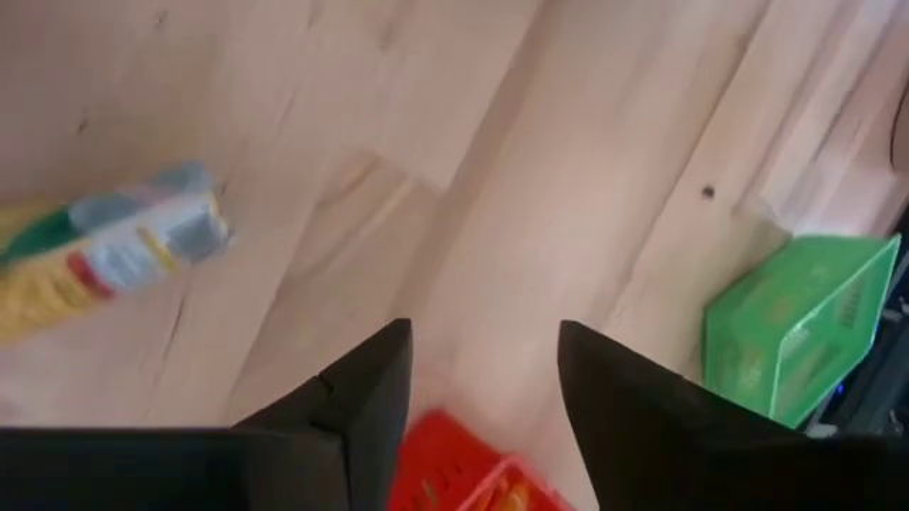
Question: Check the distance from my fingertips to the barcode.
A. 17 cm
B. 8 cm
Answer: B

